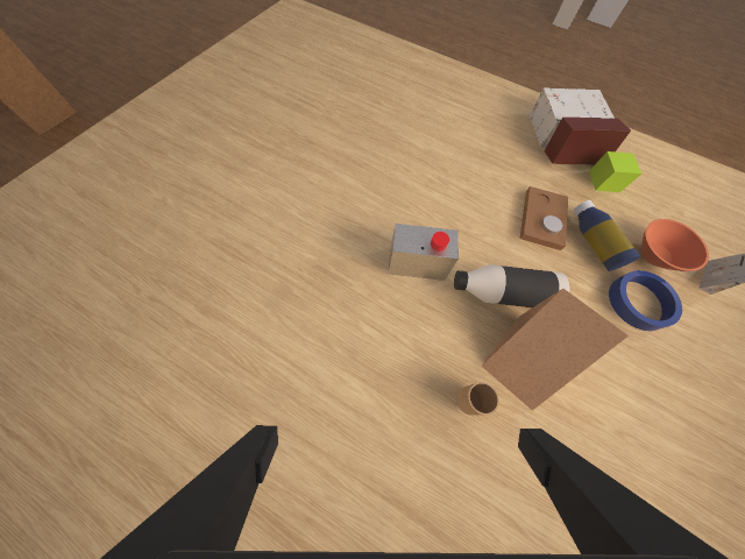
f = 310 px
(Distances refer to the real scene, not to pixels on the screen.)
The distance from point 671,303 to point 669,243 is 124 mm.
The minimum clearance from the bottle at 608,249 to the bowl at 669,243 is 21 mm.
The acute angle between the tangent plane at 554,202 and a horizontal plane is 2 degrees.
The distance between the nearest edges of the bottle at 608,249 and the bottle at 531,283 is 106 mm.
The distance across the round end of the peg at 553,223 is 33 mm.
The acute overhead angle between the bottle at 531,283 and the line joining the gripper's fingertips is 5 degrees.
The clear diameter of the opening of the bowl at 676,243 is 93 mm.
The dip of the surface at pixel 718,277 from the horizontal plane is 71 degrees.
